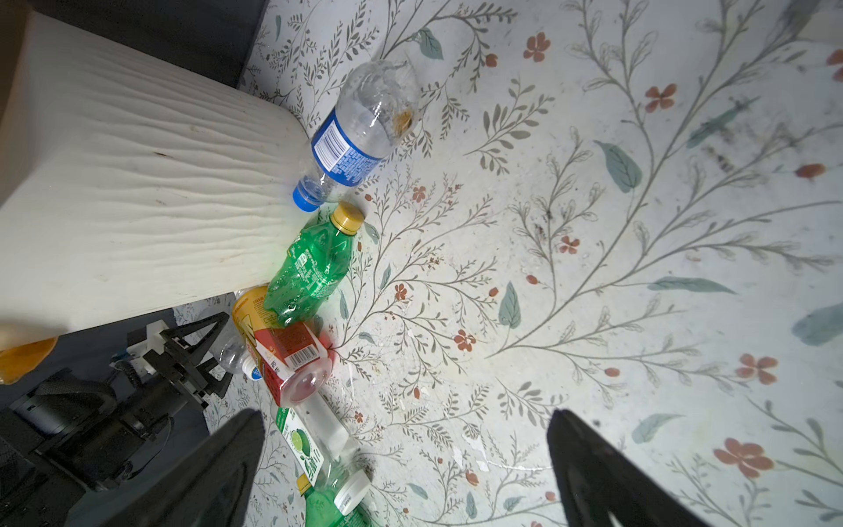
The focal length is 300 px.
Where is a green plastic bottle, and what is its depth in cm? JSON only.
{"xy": [317, 262], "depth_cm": 30.7}
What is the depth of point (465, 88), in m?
0.230
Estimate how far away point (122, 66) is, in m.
0.223
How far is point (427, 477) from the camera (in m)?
0.292
